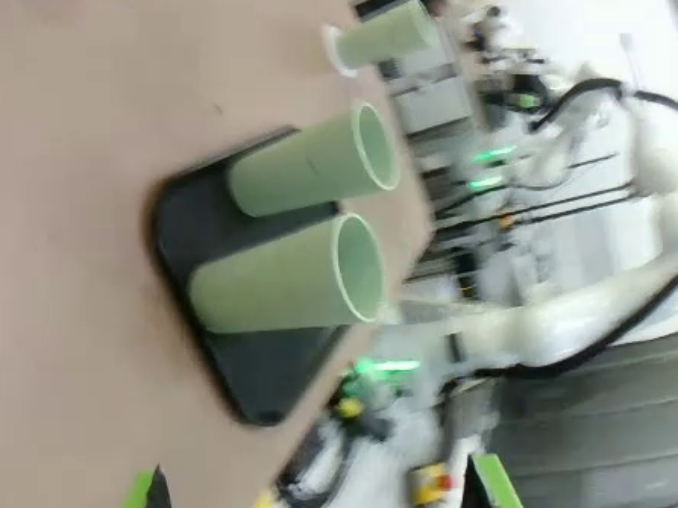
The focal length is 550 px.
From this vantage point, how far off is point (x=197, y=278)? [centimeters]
47.2

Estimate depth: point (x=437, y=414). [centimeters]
130.3

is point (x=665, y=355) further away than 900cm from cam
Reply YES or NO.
NO

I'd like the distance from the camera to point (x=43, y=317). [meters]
0.341

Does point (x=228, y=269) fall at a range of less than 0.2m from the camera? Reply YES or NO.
NO

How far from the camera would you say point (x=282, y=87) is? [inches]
27.9

